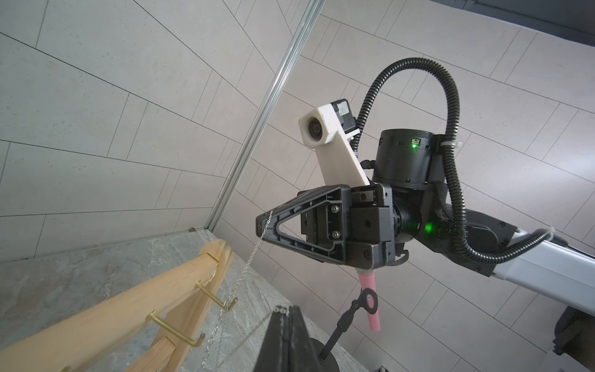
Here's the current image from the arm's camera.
Quick check: how far is the point at (52, 119) from the point at (286, 176)?
A: 29.5 cm
B: 53.3 cm

B

If you measured from the camera, would the point at (286, 176) or the point at (159, 314) be closer?
A: the point at (159, 314)
B: the point at (286, 176)

A

If you stretched a string from the point at (159, 314) straight to the point at (50, 210), how long would it be?
A: 45.5 cm
B: 70.5 cm
C: 169.4 cm
D: 109.3 cm

A

Depth check: which is nearer the camera, the point at (377, 81) or the point at (284, 300)?
A: the point at (284, 300)
B: the point at (377, 81)

B

